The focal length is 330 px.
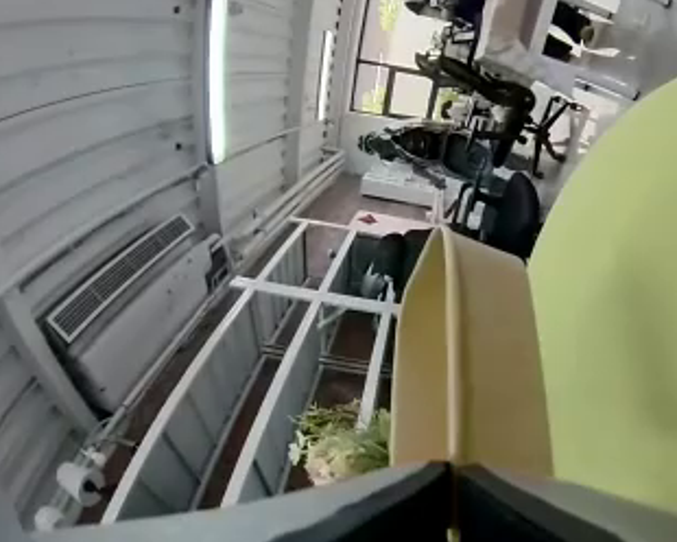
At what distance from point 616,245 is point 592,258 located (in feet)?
0.160

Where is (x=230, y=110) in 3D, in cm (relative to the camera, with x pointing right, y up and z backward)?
(-120.0, 167.9, -352.4)

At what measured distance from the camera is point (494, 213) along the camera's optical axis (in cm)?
195.9

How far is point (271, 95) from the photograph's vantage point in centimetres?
426.7

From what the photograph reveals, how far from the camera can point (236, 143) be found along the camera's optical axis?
382.6 centimetres

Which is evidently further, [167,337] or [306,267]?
[306,267]

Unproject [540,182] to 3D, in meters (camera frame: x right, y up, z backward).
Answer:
(1.551, 0.752, -2.278)

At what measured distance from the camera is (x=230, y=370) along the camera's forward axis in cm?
207.7

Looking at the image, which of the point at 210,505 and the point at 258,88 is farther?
the point at 258,88

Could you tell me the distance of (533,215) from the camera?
1347 millimetres

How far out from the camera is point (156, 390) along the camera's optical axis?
2.344 metres

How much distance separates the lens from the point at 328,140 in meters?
5.677

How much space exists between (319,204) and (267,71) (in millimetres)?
1921

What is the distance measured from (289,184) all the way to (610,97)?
4.448 meters

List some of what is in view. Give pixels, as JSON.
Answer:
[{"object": "container", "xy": [474, 359]}]

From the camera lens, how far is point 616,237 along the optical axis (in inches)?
10.51

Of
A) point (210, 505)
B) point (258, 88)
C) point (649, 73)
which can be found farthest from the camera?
point (258, 88)

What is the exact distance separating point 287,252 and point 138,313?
1156mm
